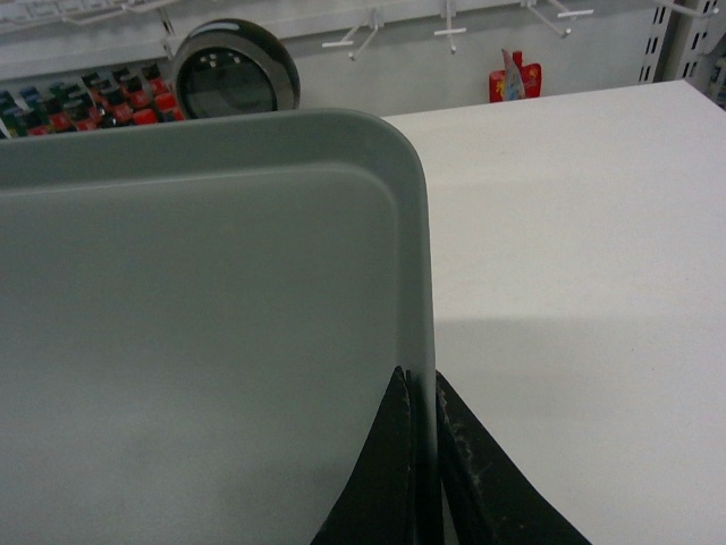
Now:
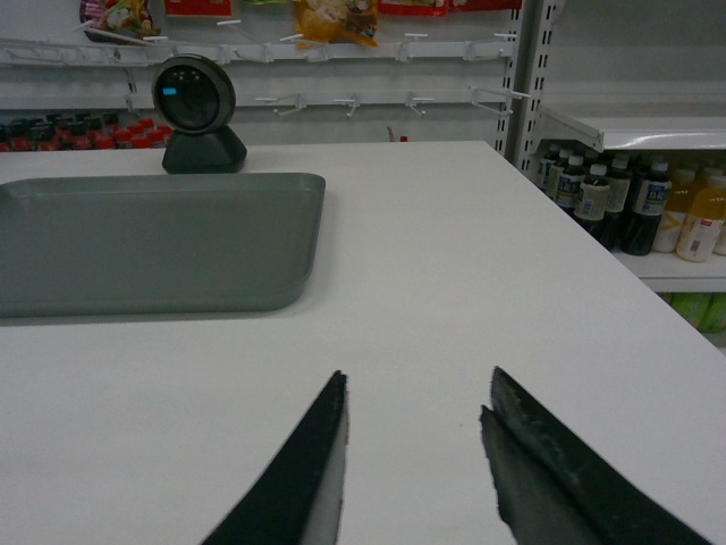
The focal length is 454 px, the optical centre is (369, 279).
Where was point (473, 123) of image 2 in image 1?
[618, 18]
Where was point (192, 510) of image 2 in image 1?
out of view
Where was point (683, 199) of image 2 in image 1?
out of view
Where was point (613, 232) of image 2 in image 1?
out of view
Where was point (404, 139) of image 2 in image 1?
[517, 55]
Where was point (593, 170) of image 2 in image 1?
out of view
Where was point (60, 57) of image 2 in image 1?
[80, 0]
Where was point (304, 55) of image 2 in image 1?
out of view
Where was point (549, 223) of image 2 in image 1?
out of view
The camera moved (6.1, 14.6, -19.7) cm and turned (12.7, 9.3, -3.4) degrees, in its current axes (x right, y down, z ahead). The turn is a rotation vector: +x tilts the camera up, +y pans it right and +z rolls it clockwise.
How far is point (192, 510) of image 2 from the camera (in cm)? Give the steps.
Same point in image 1: out of view, so can't triangulate
Depth by eye: about 18.0 cm
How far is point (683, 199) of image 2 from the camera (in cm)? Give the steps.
Same point in image 1: out of view, so can't triangulate
Depth by eye: about 98.8 cm
